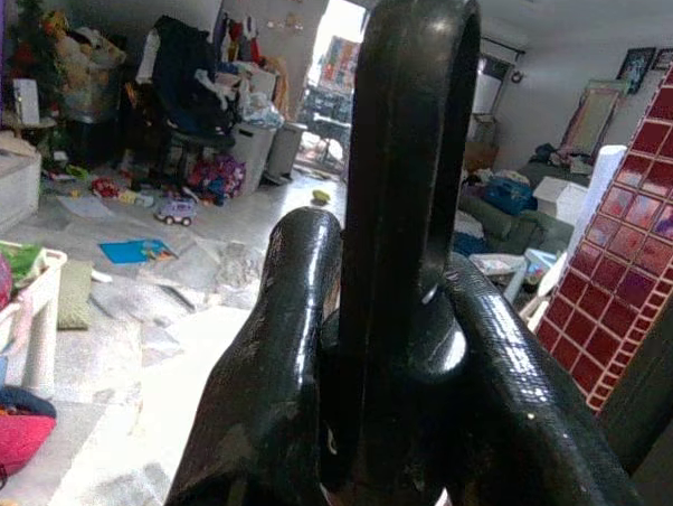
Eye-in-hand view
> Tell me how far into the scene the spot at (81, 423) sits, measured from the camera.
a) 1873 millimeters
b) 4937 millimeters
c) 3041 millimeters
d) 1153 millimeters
d
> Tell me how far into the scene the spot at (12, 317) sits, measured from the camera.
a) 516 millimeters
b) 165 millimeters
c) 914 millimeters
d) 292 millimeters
c
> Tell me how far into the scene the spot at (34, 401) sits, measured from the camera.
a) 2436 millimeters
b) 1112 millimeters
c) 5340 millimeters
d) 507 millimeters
b
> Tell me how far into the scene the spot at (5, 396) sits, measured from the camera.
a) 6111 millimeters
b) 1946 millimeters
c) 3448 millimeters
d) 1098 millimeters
d
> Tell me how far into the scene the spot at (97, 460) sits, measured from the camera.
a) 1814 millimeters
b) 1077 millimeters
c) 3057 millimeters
b
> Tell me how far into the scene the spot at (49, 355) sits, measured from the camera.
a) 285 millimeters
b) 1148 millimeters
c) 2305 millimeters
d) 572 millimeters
b
